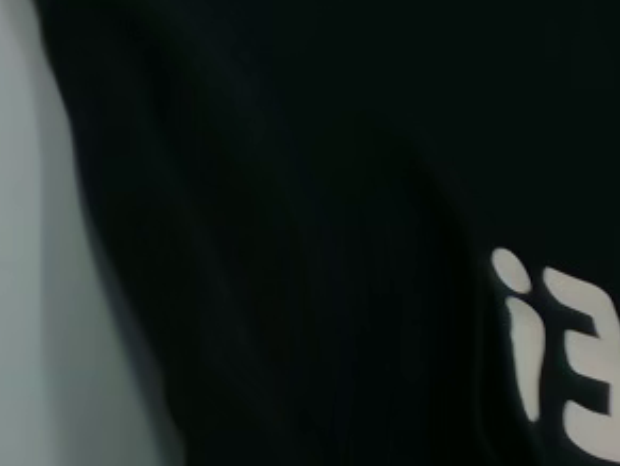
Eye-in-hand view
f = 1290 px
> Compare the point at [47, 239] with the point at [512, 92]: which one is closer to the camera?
point at [47, 239]
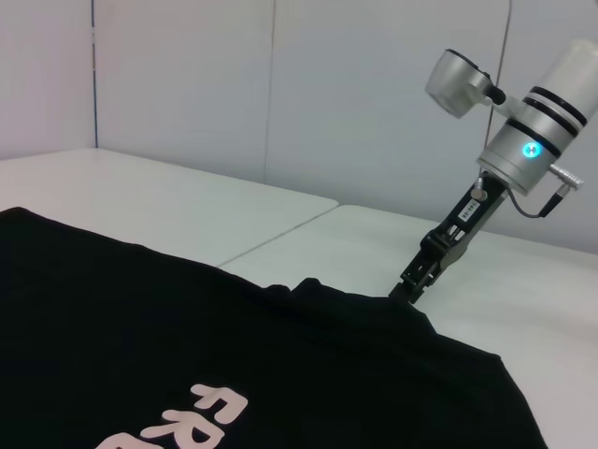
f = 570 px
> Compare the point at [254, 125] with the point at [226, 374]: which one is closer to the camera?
point at [226, 374]
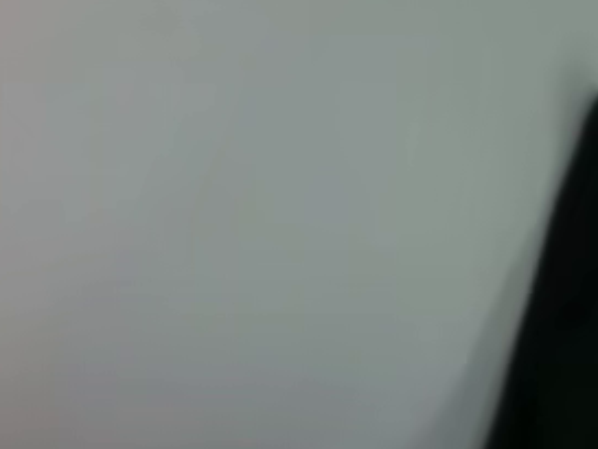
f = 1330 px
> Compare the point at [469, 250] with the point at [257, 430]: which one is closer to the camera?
point at [257, 430]
